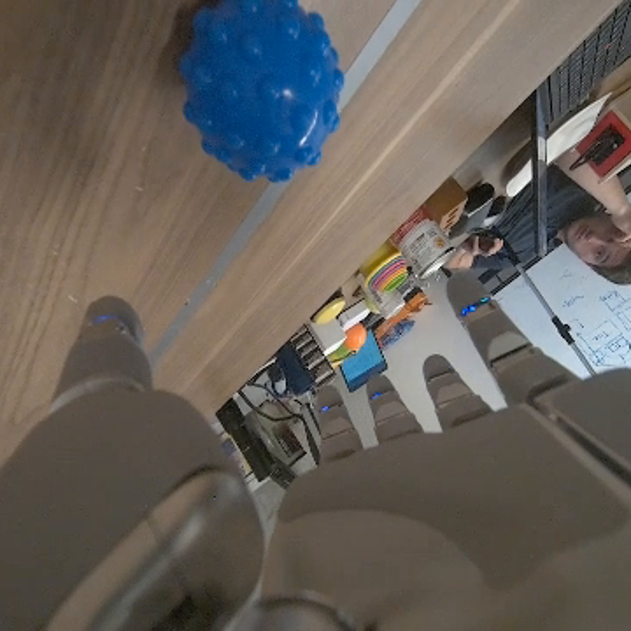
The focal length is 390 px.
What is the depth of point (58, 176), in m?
0.165
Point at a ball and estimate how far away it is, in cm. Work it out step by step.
Location: (260, 86)
Opposite edges: (184, 91), (340, 91)
Size in pixels = 340 - 184 = 156 px
True size ≈ 5.6 cm
Distance from the camera = focal length × true size / size in pixels = 390 × 5.6 / 156 = 14.0 cm
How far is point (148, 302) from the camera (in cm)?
28.4
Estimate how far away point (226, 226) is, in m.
0.268
